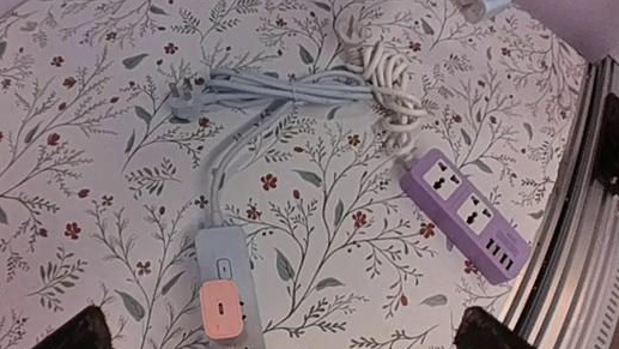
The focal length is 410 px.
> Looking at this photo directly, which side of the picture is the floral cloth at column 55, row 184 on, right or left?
left
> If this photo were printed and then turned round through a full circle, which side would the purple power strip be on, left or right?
right
